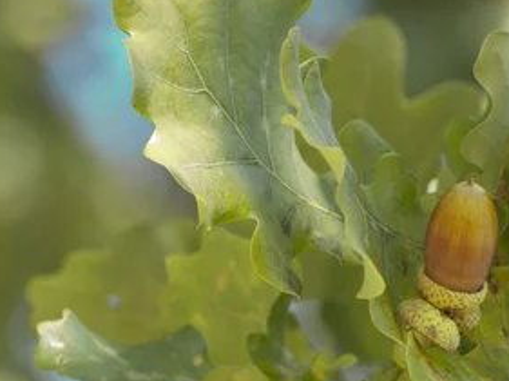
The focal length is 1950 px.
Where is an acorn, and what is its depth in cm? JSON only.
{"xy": [453, 267], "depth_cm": 39.6}
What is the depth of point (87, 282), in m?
0.520
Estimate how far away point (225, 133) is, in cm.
38.8
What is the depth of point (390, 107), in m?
0.500
